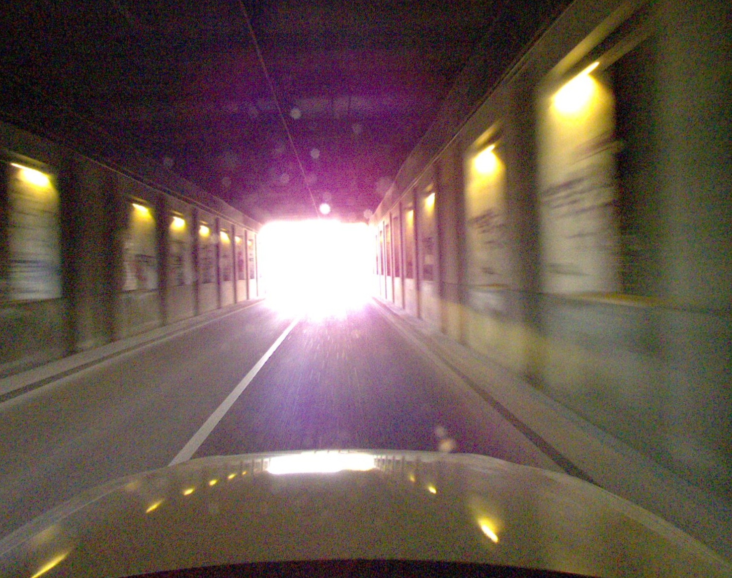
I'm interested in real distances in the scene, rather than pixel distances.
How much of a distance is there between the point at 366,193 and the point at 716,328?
56.1 ft

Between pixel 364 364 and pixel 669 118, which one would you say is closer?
pixel 669 118

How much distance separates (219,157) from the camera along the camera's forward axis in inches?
498

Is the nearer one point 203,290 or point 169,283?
point 169,283

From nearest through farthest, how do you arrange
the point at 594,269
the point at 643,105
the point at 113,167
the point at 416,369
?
the point at 643,105 < the point at 594,269 < the point at 416,369 < the point at 113,167

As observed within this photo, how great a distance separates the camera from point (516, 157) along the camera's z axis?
20.7 ft

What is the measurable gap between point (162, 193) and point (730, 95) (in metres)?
13.4

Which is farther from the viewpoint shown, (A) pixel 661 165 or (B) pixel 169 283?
(B) pixel 169 283

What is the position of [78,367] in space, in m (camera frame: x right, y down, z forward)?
(-4.78, 1.28, 7.74)

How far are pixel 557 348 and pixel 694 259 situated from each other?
6.55 feet

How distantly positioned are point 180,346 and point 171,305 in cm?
439

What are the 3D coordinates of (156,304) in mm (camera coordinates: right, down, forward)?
(-5727, 393, 12750)

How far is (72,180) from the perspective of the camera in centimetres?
861

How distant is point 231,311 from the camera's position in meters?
19.2

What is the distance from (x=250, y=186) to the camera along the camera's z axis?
18585 millimetres

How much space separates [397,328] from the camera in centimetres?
1265

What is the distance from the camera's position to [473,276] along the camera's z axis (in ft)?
27.8

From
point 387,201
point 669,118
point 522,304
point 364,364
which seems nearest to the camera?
point 669,118

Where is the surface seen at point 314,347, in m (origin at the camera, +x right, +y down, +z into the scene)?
(-1.03, 1.12, 9.46)

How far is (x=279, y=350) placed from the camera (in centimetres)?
925

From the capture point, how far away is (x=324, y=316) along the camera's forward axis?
16.0 metres

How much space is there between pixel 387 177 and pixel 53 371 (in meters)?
11.9

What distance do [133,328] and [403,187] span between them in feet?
31.4
